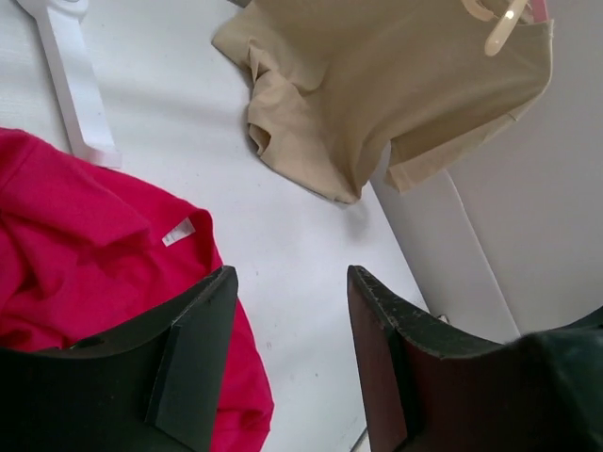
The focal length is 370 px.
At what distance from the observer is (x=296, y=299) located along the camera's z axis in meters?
0.469

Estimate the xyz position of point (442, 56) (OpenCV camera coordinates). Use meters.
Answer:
(0.216, -0.274, 0.570)

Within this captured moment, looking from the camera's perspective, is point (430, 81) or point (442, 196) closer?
point (430, 81)

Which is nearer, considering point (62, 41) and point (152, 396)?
point (152, 396)

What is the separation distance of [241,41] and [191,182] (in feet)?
0.914

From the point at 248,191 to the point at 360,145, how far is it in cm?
26.8

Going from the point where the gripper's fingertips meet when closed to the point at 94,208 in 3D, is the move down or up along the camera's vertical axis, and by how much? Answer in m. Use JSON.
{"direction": "up", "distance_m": 0.031}

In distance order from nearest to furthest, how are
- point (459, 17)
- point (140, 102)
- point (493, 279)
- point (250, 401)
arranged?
point (250, 401)
point (140, 102)
point (459, 17)
point (493, 279)

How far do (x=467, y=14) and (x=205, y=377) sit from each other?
2.089ft

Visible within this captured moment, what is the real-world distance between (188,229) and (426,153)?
38.9 centimetres

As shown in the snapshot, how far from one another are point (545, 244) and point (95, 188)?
2.483ft

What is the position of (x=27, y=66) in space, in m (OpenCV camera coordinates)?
(-0.240, -0.143, 0.317)

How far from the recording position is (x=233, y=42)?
0.558 metres

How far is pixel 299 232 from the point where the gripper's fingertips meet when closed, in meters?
0.383

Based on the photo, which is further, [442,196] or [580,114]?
[442,196]

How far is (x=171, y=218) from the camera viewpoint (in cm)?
35.2

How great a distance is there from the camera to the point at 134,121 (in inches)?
15.06

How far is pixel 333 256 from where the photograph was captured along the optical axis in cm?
57.7

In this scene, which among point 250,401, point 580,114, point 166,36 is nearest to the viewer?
point 250,401

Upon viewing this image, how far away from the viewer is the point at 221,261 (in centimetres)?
38.9

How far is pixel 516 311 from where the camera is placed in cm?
74.5

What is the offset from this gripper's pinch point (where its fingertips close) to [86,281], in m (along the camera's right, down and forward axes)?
(-0.137, 0.016, 0.091)

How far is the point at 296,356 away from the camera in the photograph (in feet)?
1.412

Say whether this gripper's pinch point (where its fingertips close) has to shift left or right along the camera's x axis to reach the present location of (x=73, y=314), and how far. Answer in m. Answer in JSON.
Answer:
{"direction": "left", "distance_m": 0.132}

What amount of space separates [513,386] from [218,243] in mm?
387

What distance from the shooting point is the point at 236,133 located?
1.665ft

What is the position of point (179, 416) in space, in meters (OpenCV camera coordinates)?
(-0.028, 0.041, 0.081)
